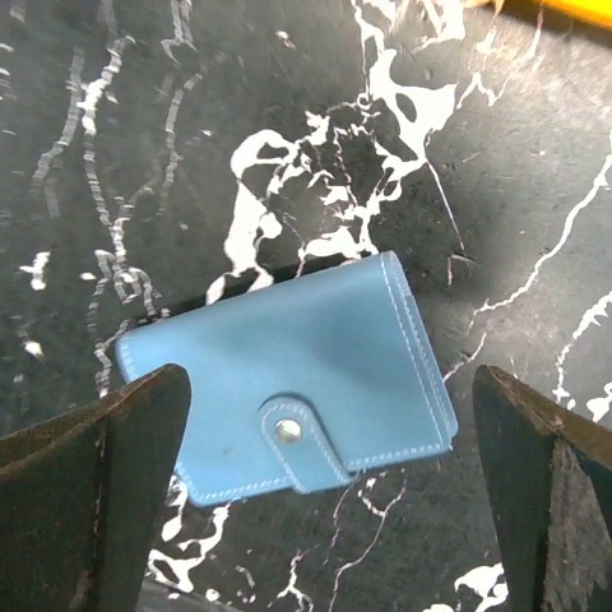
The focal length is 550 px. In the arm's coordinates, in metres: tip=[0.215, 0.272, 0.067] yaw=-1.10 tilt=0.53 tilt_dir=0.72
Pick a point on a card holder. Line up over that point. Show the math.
Card holder: at (321, 404)
Where the gripper would land: (345, 328)
Gap right in the image: about -0.008 m
Gap up in the image: about -0.029 m
Image right, in the arm's axes = (cos(yaw), sin(yaw)) = (cos(-1.10), sin(-1.10)) = (0.454, -0.891)
Image up, in the arm's axes = (-sin(yaw), cos(yaw)) = (0.891, 0.454)
Move = gap right * image right + gap up * image up = -0.008 * (0.454, -0.891) + (-0.029) * (0.891, 0.454) = (-0.029, -0.006) m
Goal = tip + move = (0.215, 0.272) + (-0.029, -0.006) = (0.186, 0.266) m
Distance to move = sqrt((-0.029)^2 + (-0.006)^2) = 0.030 m
Lined up before moving (within 0.02 m)? 0.030 >= 0.02, so no
